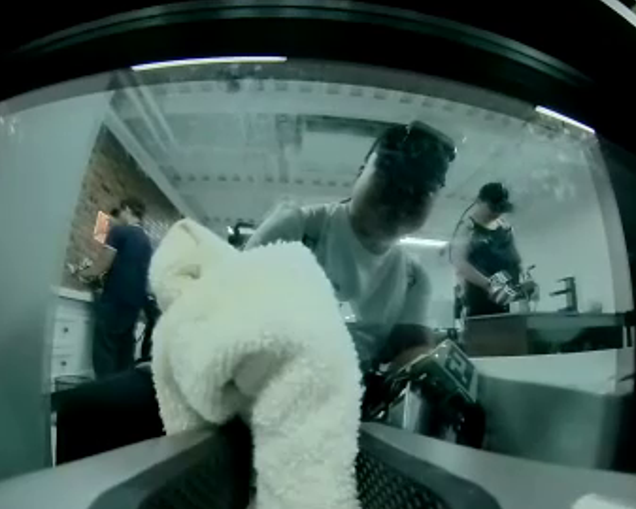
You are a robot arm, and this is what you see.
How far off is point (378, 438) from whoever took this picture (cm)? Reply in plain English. From the lens, point (378, 438) is about 8.3 centimeters away.
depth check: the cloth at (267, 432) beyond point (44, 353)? No.
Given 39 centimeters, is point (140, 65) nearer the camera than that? Yes.
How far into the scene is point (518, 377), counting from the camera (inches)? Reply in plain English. The depth of point (518, 377) is 18.3 inches.
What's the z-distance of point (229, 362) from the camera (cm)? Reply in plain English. In camera coordinates, point (229, 362) has a depth of 8.3 centimeters.
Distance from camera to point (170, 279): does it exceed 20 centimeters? No.
